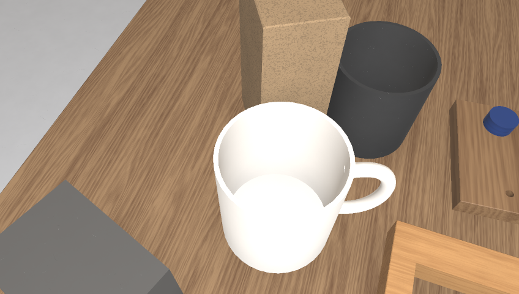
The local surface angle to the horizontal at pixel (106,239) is 0°.
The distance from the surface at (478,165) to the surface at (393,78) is 105 mm.
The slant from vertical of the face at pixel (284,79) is 0°.
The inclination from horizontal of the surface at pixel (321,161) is 90°.
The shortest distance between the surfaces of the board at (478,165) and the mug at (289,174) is 72 mm.
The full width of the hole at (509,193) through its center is 7 mm.
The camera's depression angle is 56°.
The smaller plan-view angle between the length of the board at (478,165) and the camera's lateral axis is 76°.
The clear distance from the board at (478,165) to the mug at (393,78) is 40 mm.
